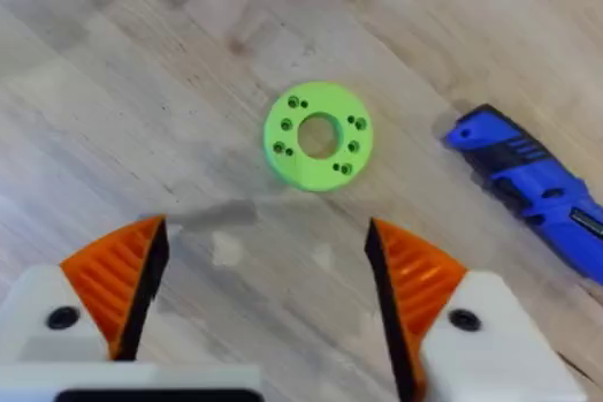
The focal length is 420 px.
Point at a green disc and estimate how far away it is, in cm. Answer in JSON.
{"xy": [319, 136], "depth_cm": 35.2}
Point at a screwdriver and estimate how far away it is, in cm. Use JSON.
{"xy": [535, 189], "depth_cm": 33.2}
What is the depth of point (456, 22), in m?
0.364
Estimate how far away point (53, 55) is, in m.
0.341
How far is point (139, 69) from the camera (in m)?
0.346
